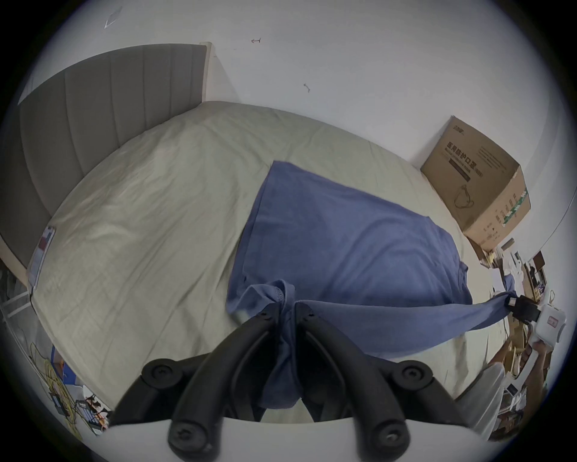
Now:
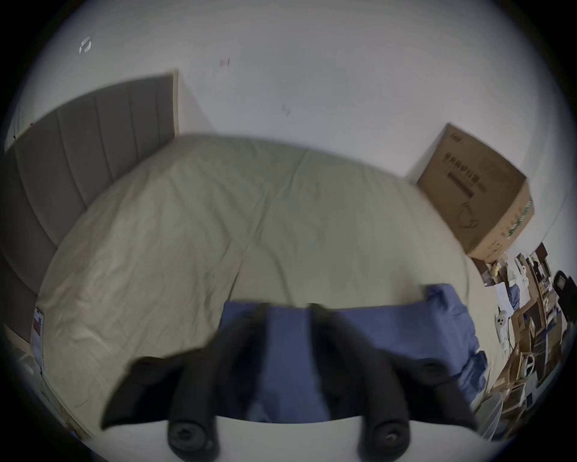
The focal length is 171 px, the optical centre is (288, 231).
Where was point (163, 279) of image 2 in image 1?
[205, 182]
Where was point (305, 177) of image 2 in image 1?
[321, 140]
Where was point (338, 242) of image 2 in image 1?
[347, 182]
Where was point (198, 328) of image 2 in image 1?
[234, 213]
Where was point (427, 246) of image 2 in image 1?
[423, 209]
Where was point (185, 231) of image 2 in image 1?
[225, 156]
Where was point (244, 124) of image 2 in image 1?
[268, 97]
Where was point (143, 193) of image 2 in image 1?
[182, 133]
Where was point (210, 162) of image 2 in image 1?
[240, 120]
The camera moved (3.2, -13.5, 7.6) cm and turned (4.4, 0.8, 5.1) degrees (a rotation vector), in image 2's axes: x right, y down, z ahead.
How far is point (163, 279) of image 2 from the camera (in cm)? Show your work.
Match in image 1: (205, 182)
Lens distortion: too large to triangulate
Depth ≈ 22.3 cm
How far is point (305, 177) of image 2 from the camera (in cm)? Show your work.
Match in image 1: (321, 140)
Lens distortion: too large to triangulate
Depth ≈ 53.4 cm
